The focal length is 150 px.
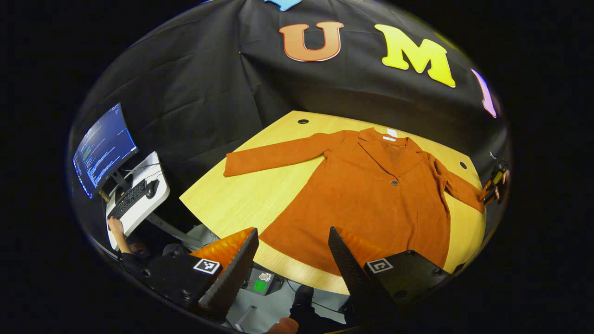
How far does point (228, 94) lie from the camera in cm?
68.7

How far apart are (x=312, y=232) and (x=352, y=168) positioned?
23.6cm

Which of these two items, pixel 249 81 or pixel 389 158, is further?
pixel 249 81

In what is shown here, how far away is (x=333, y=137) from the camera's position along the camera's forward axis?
539mm

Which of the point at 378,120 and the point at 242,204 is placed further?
the point at 378,120

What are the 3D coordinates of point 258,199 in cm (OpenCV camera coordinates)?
(-9.5, 8.7, 36.1)

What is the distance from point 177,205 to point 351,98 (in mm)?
1426

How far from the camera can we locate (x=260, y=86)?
2.380 feet

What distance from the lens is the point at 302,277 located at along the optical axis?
0.661 ft

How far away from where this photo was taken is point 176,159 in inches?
28.47

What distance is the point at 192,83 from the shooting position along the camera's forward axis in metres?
0.522

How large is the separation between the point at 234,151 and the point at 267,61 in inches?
22.49

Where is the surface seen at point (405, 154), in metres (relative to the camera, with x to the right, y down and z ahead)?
(0.391, -0.060, 0.419)

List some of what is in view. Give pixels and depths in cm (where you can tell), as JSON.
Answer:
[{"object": "small side desk", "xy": [142, 211]}, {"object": "wooden table", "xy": [232, 208], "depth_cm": 34.0}]

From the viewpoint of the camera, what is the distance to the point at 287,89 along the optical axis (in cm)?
69.4

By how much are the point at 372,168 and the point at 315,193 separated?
0.639 feet

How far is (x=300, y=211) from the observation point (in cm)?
31.9
